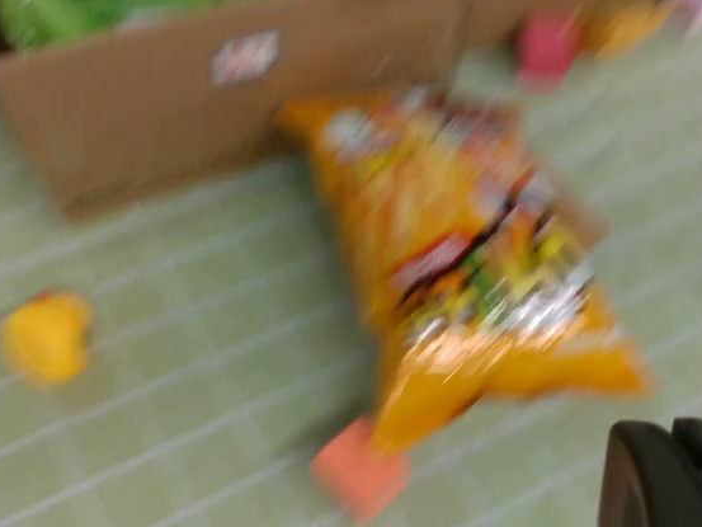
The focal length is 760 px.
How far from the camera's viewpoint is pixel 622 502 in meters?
0.103

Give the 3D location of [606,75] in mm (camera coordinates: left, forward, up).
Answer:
(-205, 620, 151)

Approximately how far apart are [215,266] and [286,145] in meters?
0.101

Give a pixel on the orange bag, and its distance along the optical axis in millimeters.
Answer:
(472, 259), 415 millimeters

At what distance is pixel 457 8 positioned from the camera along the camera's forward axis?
50.3 cm

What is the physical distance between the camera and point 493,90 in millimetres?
603

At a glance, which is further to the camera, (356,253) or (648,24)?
(648,24)

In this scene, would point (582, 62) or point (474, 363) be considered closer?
point (474, 363)

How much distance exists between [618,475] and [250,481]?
0.349m

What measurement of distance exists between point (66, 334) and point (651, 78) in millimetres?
481

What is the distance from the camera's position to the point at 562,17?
623mm

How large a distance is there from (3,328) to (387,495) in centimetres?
23.9

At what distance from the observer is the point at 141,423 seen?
446 millimetres

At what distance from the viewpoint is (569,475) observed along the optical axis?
0.439 meters

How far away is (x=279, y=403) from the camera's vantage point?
1.491ft

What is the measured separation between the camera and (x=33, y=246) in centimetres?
50.8

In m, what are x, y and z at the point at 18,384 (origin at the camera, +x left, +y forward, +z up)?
(0.196, 0.457, -0.071)

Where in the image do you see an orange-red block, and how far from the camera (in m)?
(357, 469), 0.406 m

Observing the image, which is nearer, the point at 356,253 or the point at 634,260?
the point at 356,253
